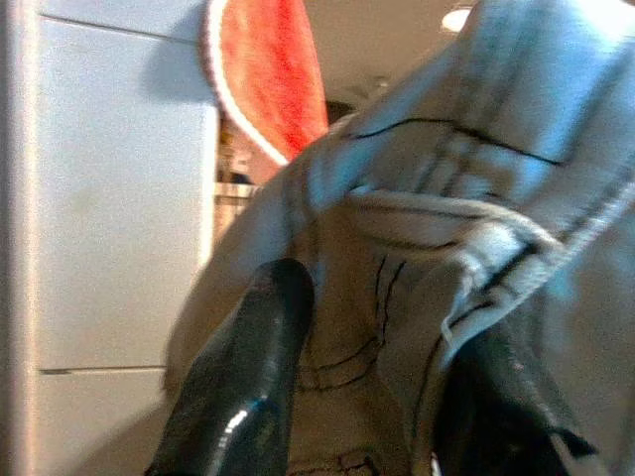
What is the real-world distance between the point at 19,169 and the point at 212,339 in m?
0.339

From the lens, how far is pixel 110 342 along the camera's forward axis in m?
0.362

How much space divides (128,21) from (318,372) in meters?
0.355

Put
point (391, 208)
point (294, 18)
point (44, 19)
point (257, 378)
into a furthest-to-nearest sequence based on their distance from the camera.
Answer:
point (294, 18)
point (44, 19)
point (391, 208)
point (257, 378)

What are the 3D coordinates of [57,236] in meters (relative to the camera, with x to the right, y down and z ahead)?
(-0.221, -0.002, 0.337)

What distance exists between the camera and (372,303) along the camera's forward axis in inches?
3.52

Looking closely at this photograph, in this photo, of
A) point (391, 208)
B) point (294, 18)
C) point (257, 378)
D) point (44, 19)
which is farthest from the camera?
point (294, 18)

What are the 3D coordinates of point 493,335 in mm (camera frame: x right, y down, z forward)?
(27, 15, 64)

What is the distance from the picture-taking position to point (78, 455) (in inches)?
14.46

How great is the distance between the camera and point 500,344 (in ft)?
0.206

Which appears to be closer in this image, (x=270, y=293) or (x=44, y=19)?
(x=270, y=293)

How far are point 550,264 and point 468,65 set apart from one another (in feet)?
0.127

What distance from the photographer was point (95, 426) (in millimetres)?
369

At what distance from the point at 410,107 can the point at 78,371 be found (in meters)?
0.389

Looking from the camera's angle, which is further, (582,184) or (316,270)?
(316,270)

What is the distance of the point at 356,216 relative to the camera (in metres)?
0.092

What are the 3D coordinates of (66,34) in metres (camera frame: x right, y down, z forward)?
(-0.204, -0.164, 0.322)

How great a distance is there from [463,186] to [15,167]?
36.3cm

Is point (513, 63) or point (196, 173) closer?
point (513, 63)

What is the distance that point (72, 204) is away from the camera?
33.8 cm

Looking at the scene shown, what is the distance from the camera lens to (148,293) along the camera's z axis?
0.366 m

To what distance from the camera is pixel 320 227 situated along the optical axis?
0.098 metres

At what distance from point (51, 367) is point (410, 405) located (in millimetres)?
380
